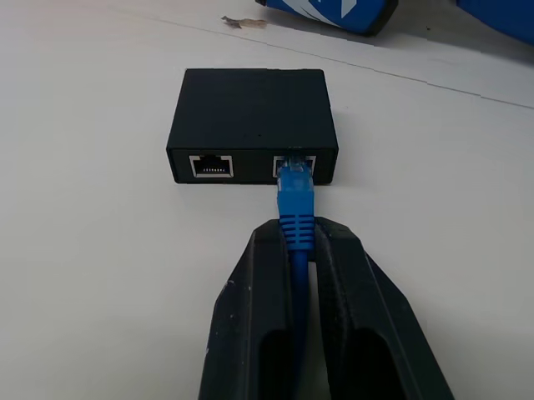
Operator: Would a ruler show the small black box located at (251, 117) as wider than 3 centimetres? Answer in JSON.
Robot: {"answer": true}
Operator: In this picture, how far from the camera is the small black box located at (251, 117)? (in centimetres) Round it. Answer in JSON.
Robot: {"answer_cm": 11}
